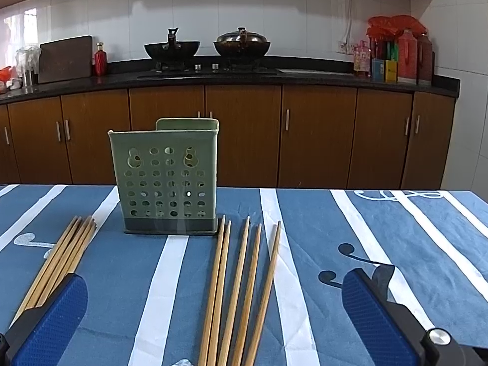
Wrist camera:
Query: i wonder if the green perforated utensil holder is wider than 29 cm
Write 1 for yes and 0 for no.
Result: 0
